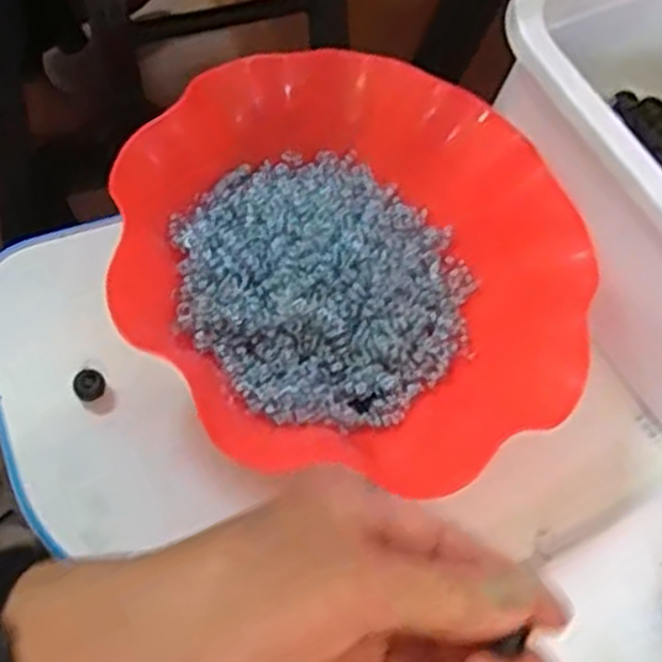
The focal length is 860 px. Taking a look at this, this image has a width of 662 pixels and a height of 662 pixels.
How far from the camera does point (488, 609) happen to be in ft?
0.97

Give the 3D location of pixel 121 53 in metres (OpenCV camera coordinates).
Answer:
(-0.150, -0.198, 0.577)

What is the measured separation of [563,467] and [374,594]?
0.639 feet

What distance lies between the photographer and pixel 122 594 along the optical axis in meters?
0.27

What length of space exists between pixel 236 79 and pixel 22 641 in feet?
0.98

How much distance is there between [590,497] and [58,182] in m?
0.43

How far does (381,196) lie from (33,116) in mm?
275

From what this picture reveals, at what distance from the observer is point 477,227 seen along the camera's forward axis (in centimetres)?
47.2

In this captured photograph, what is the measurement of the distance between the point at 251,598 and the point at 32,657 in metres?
0.07

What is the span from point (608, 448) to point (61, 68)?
0.41 meters

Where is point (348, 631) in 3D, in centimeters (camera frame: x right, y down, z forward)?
(0.3, 9.2, 28.1)

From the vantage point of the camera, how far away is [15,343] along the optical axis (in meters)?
0.41

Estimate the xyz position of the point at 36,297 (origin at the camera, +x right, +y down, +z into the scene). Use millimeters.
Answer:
(-155, -18, 427)

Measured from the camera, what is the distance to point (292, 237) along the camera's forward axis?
0.42m

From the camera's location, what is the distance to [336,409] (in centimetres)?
42.1

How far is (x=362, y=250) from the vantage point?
0.44 m

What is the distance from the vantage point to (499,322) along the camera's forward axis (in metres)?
0.46

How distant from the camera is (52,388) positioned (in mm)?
410
